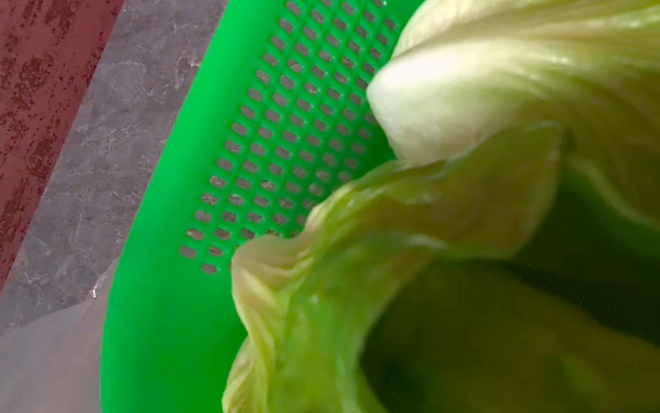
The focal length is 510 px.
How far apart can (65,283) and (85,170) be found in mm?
91

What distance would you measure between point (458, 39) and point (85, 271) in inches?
13.49

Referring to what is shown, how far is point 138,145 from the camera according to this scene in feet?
1.278

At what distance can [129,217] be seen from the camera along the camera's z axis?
37.1 centimetres

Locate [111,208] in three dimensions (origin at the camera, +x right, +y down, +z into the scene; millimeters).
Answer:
(-173, 1, 389)

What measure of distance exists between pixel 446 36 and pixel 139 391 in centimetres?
15.4

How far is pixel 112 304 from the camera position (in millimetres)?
195

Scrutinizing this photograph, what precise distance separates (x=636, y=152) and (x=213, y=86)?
0.143 m

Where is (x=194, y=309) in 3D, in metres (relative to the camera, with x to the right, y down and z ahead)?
(-0.056, 0.039, 0.208)

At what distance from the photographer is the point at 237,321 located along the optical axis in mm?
219

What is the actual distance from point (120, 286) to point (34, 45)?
1.234 feet

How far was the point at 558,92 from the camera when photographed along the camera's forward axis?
0.124 m

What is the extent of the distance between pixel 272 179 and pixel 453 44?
101mm

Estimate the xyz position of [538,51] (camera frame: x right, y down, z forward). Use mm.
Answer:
(50, -35, 128)

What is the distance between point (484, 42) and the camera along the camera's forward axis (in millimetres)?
138

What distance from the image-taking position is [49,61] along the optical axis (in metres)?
0.477

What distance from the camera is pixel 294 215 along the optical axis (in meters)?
0.232

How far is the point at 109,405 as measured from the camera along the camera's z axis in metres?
0.181
